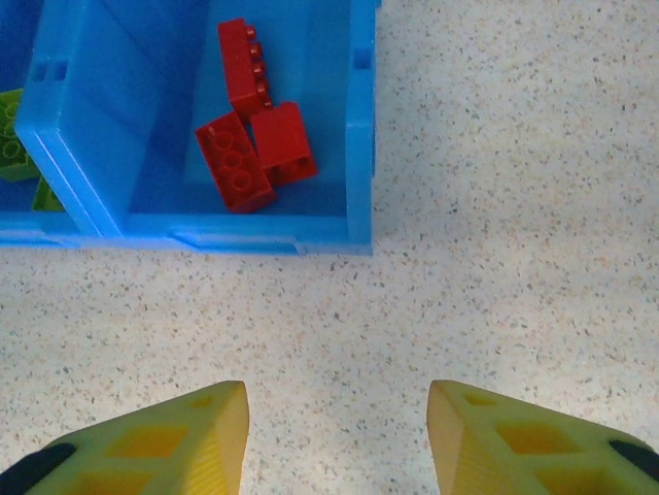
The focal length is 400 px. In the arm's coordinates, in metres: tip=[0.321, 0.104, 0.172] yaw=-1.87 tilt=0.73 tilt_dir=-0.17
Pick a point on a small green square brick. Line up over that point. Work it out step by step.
Small green square brick: at (46, 201)
Going straight down, the gripper lands at: (367, 376)
Error right in the image ≈ -0.227 m
Error up in the image ≈ 0.121 m
Image right, in the arm's axes = (cos(yaw), sin(yaw)) = (cos(-1.87), sin(-1.87)) = (-0.295, -0.956)
Image up, in the arm's axes = (-sin(yaw), cos(yaw)) = (0.956, -0.295)
Move = error right * image right + error up * image up = -0.227 * (-0.295, -0.956) + 0.121 * (0.956, -0.295) = (0.183, 0.181) m
Target = tip + move = (0.321, 0.104) + (0.183, 0.181) = (0.504, 0.285) m
Distance to move = sqrt(0.183^2 + 0.181^2) = 0.257 m
Lined up to begin with (within 0.02 m)? 0.257 >= 0.02, so no
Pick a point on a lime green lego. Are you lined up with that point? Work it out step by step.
Lime green lego: at (16, 165)
Going straight down, the gripper lands at: (367, 376)
Error right in the image ≈ -0.242 m
Error up in the image ≈ 0.144 m
Image right, in the arm's axes = (cos(yaw), sin(yaw)) = (cos(-1.87), sin(-1.87)) = (-0.295, -0.956)
Image up, in the arm's axes = (-sin(yaw), cos(yaw)) = (0.956, -0.295)
Move = error right * image right + error up * image up = -0.242 * (-0.295, -0.956) + 0.144 * (0.956, -0.295) = (0.209, 0.189) m
Target = tip + move = (0.321, 0.104) + (0.209, 0.189) = (0.530, 0.293) m
Distance to move = sqrt(0.209^2 + 0.189^2) = 0.282 m
Lined up (within 0.02 m)? 0.282 >= 0.02, so no
